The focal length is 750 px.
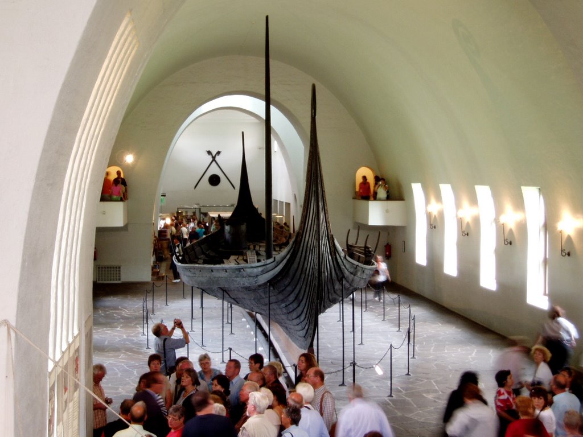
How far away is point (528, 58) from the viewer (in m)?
10.7

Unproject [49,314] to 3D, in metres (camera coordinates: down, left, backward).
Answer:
(0.64, 1.61, -4.98)

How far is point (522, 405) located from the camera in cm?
572

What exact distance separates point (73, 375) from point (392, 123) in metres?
14.0

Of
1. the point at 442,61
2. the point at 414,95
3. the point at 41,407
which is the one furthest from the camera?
the point at 414,95

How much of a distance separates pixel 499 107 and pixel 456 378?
459 cm

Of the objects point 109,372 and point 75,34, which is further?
point 109,372

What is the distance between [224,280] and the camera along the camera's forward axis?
12.9 meters

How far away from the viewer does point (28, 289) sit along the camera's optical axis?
4371 millimetres

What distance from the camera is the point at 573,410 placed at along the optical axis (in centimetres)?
561

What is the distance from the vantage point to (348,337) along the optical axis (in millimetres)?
14508

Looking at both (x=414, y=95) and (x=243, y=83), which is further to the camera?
(x=243, y=83)

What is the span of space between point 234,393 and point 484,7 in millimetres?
6912

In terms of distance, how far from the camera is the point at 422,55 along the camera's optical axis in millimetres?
14539

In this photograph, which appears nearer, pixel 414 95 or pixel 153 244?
pixel 414 95

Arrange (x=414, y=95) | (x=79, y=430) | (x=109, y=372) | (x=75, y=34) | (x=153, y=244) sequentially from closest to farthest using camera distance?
1. (x=75, y=34)
2. (x=79, y=430)
3. (x=109, y=372)
4. (x=414, y=95)
5. (x=153, y=244)

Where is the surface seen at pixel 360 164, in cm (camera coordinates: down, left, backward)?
(-161, -205, -2227)

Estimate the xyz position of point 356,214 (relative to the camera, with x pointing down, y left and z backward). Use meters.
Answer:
(-0.13, -1.89, -21.97)

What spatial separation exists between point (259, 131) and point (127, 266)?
60.8 ft

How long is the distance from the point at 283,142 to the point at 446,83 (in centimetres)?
1280

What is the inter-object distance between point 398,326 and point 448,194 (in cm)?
390

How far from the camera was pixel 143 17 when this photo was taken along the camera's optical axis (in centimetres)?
586

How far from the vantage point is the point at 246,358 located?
12.5 m
